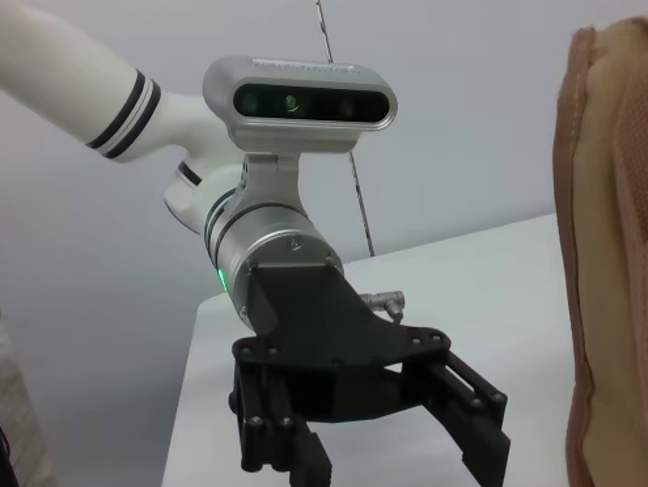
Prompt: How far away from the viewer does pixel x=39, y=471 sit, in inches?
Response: 80 inches

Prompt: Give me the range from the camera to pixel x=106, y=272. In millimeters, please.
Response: 828 millimeters

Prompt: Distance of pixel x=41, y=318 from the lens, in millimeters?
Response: 837 millimeters

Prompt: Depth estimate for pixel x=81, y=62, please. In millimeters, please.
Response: 486 millimeters

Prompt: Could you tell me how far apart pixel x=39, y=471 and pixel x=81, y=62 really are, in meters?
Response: 1.79 meters

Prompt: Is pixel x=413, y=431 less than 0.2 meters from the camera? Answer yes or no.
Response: no

